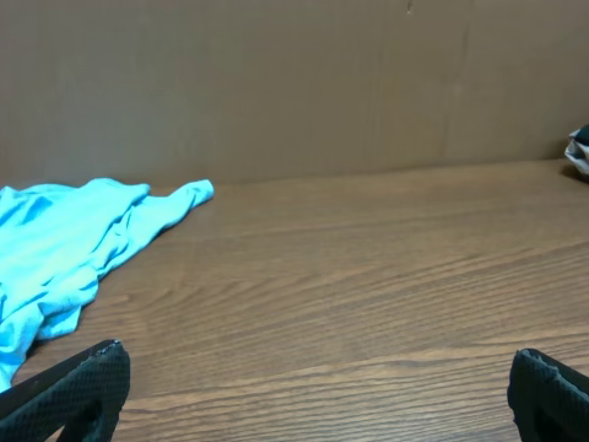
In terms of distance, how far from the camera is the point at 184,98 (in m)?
0.541

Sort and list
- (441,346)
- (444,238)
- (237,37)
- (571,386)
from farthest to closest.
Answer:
(237,37), (444,238), (441,346), (571,386)

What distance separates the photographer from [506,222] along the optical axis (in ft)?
1.626

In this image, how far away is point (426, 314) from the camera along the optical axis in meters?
0.353

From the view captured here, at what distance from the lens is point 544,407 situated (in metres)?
0.078

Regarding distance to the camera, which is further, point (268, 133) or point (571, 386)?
point (268, 133)

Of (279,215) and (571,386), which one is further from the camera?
(279,215)

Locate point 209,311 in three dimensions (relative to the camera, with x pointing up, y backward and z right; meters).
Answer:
(-0.082, -0.368, -0.077)

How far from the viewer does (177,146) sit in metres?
0.576

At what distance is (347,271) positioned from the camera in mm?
412

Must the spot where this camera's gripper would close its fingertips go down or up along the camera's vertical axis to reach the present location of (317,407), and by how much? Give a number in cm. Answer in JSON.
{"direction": "down", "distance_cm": 9.6}

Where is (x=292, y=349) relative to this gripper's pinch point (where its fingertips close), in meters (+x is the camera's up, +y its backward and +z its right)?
(-0.070, -0.229, -0.007)

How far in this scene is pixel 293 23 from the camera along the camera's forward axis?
1.678ft

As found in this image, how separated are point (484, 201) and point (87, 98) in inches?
21.55

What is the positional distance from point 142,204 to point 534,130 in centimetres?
64.8

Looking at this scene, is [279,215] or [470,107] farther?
[470,107]

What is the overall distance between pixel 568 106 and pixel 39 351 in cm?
81.4

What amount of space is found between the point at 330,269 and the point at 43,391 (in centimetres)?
35.6

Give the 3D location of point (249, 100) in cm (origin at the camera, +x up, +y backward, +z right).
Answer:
(16.6, -55.6, -6.1)

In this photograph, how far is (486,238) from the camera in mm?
464

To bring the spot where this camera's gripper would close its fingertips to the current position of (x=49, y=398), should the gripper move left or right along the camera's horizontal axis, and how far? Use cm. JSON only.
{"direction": "left", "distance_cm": 4.8}

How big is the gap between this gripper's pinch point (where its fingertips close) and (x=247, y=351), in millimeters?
243

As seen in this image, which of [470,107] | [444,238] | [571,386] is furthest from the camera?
[470,107]

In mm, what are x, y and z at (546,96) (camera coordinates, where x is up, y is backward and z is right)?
(210, -639, 425)

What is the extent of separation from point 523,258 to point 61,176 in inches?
23.77

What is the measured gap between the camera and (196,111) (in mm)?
553

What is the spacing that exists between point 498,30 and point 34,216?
679 mm
